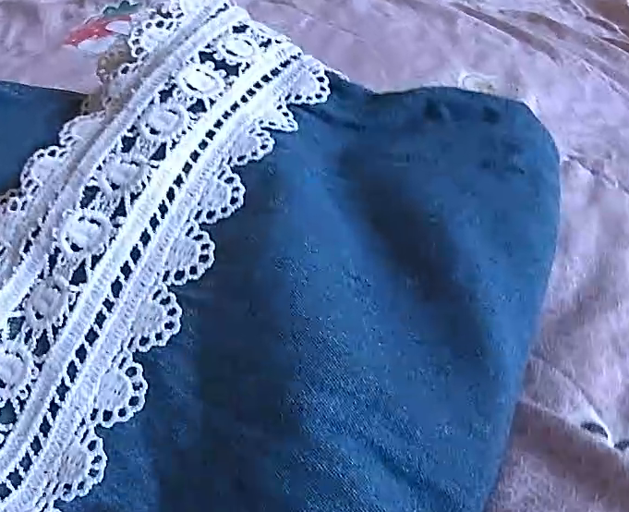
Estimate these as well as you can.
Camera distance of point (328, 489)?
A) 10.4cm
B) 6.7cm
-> A)
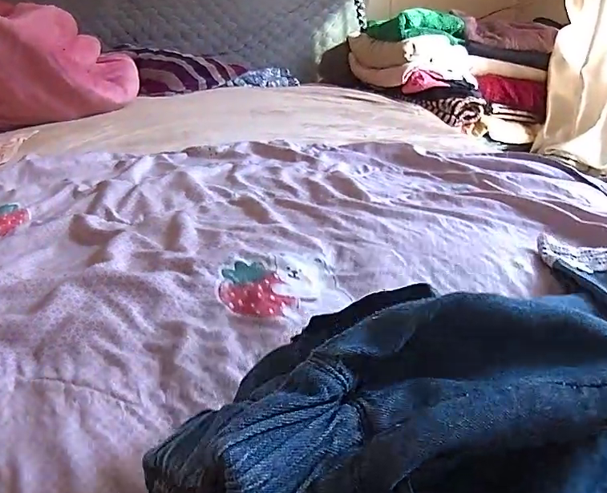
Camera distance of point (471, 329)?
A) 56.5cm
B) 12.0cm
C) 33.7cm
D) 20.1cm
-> B)
